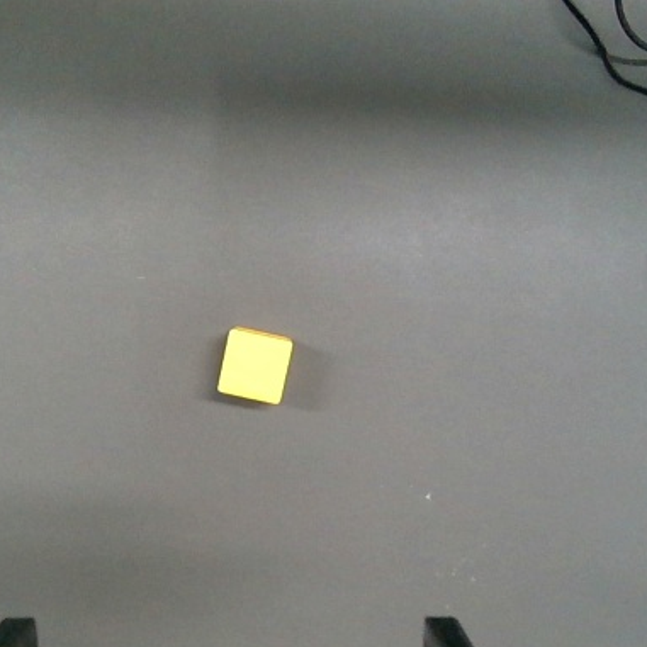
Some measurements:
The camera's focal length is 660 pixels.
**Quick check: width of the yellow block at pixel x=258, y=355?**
The yellow block at pixel x=258, y=355: about 5.0 centimetres.

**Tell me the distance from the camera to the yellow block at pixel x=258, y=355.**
It's 51.1 centimetres away.

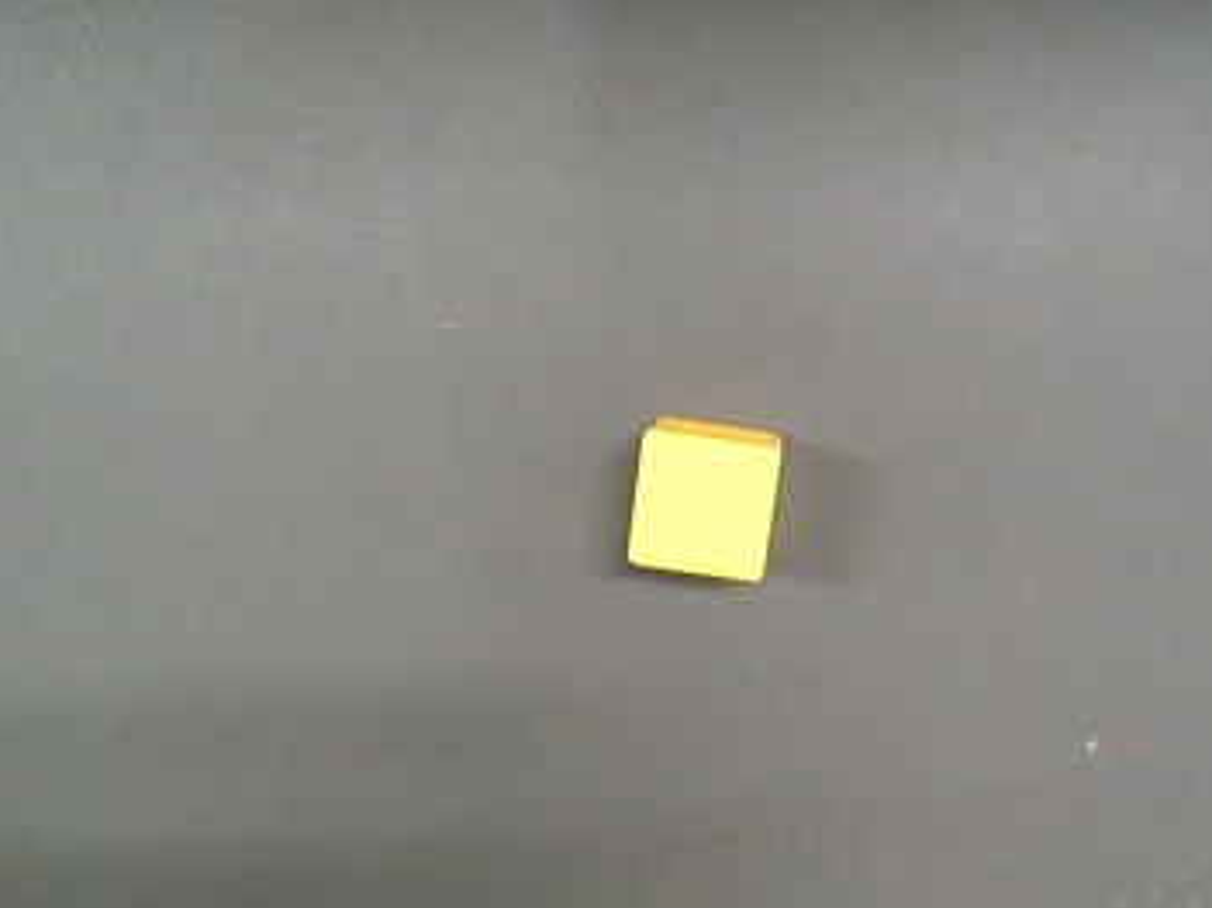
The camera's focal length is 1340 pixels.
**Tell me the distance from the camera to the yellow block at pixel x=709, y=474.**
It's 48.4 centimetres away.

